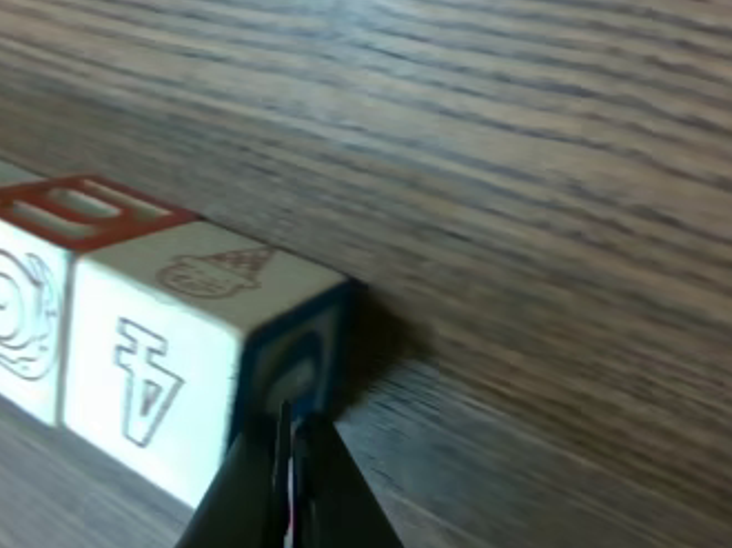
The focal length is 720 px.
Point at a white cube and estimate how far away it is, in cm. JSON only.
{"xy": [205, 311], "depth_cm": 9.3}
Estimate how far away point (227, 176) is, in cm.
12.4
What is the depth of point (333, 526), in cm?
6.3
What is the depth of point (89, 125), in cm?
14.0
